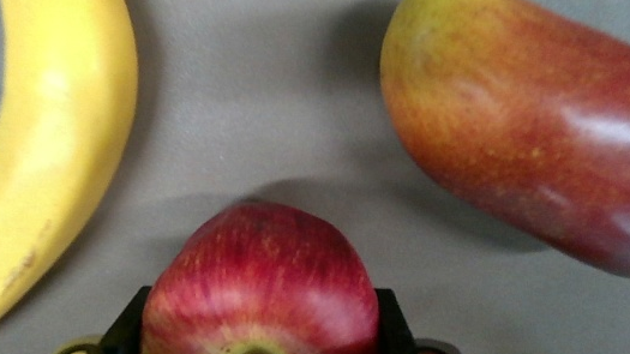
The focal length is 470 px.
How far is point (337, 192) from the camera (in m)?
0.180
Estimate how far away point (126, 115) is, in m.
0.156
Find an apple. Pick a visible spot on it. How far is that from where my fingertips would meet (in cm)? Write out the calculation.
Where the fingertips would meet: pixel (266, 322), depth ~ 16.4 cm
Apple: pixel (261, 316), depth ~ 11.5 cm
Ahead = object depth - fingertip depth = 11.5 - 16.4 = -4.9 cm
Right of the fingertips ~ 0.2 cm
Down from the fingertips ~ -2.0 cm
Straight-line distance = sqrt(ahead**2 + right**2 + down**2) = sqrt((-4.9)**2 + 0.2**2 + (-2.0)**2) = 5.3 cm
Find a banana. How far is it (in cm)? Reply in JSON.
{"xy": [47, 166], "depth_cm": 14.3}
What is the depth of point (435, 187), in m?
0.180
